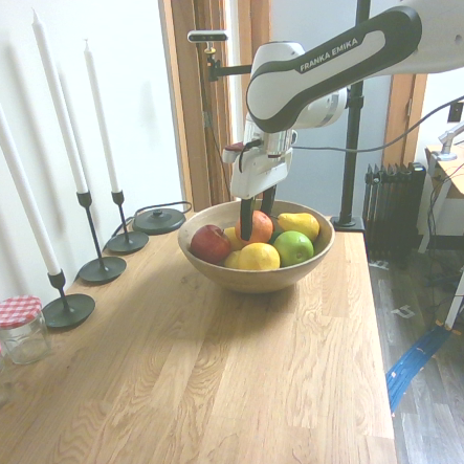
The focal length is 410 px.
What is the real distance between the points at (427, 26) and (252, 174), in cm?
32.9
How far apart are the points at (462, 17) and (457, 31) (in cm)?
1.4
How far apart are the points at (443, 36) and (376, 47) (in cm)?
7.1
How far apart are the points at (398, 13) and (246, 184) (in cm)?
32.8
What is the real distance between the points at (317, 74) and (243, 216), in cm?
30.8
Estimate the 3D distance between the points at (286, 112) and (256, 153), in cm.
14.4
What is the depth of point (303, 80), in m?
0.550
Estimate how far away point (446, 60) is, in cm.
48.6
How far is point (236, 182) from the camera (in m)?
0.714
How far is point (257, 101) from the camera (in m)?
0.593
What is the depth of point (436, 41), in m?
0.469
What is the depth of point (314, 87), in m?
0.542
